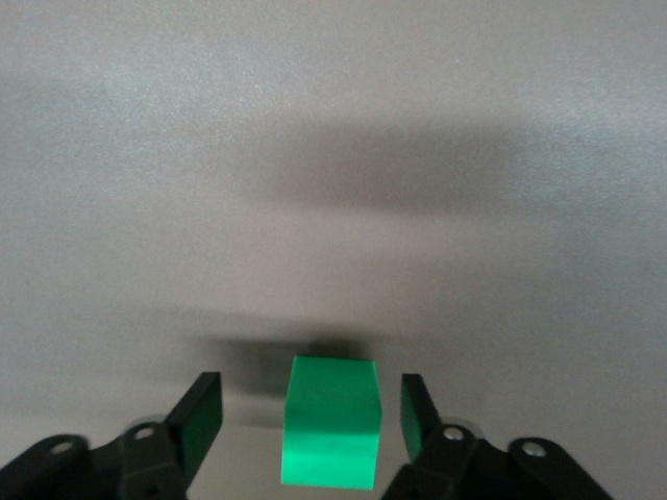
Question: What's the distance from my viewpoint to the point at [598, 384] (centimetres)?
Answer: I'd estimate 17.0cm.

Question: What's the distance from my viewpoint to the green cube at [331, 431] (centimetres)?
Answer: I'd estimate 13.4cm.

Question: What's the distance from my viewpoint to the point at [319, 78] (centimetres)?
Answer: I'd estimate 14.0cm.

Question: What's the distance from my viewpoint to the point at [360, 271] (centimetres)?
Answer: I'd estimate 15.9cm.

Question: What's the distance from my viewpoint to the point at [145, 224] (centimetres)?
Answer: I'd estimate 15.5cm.

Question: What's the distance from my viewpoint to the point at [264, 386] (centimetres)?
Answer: I'd estimate 17.4cm.

